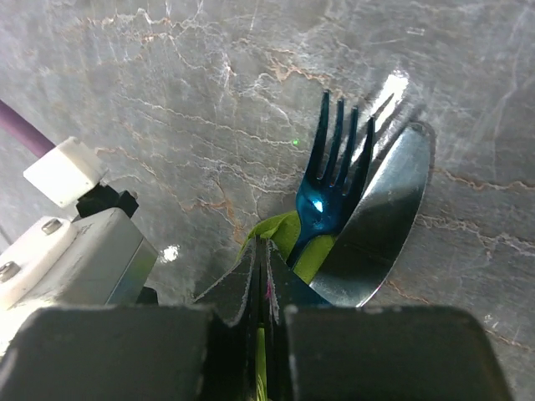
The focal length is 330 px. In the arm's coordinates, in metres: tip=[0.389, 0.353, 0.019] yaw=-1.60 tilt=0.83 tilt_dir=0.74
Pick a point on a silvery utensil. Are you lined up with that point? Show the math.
Silvery utensil: pixel (378, 226)
Going straight down, the gripper lands at: (269, 242)
Gap right in the image ≈ 0.050 m
Gap up in the image ≈ 0.020 m
Image right, in the arm's axes = (cos(yaw), sin(yaw)) = (cos(-1.60), sin(-1.60)) = (-0.029, -1.000)
Image up, in the arm's axes = (-sin(yaw), cos(yaw)) = (1.000, -0.029)
Move = gap right × image right + gap up × image up = 0.050 × (-0.029, -1.000) + 0.020 × (1.000, -0.029) = (0.019, -0.051) m
Target = tip + move = (0.389, 0.353) + (0.019, -0.051) = (0.408, 0.302) m
Length of the move = √(0.019² + (-0.051)²) = 0.054 m
Lined up (within 0.02 m)? 0.054 ≥ 0.02, so no
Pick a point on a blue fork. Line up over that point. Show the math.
Blue fork: pixel (328, 188)
Going straight down, the gripper lands at: (269, 242)
Gap right in the image ≈ 0.030 m
Gap up in the image ≈ 0.031 m
Image right, in the arm's axes = (cos(yaw), sin(yaw)) = (cos(-1.60), sin(-1.60)) = (-0.029, -1.000)
Image up, in the arm's axes = (-sin(yaw), cos(yaw)) = (1.000, -0.029)
Move = gap right × image right + gap up × image up = 0.030 × (-0.029, -1.000) + 0.031 × (1.000, -0.029) = (0.030, -0.031) m
Target = tip + move = (0.389, 0.353) + (0.030, -0.031) = (0.419, 0.322) m
Length of the move = √(0.030² + (-0.031)²) = 0.043 m
Lined up before moving (within 0.02 m)? 0.043 ≥ 0.02, so no
